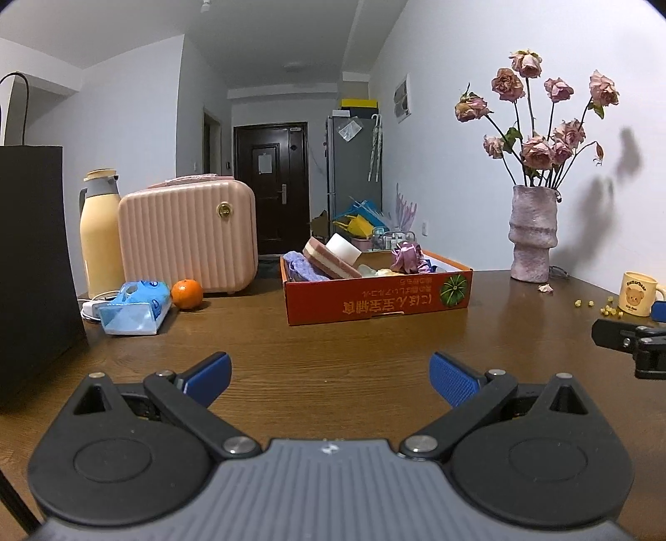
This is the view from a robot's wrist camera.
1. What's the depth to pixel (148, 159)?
243.7 centimetres
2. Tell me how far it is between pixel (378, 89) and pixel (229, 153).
259.5 centimetres
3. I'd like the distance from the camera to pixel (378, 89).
292.0 centimetres
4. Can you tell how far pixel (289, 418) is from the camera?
27.2 centimetres
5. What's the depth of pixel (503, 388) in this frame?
8.3 centimetres
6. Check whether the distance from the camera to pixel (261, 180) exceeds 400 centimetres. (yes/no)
yes
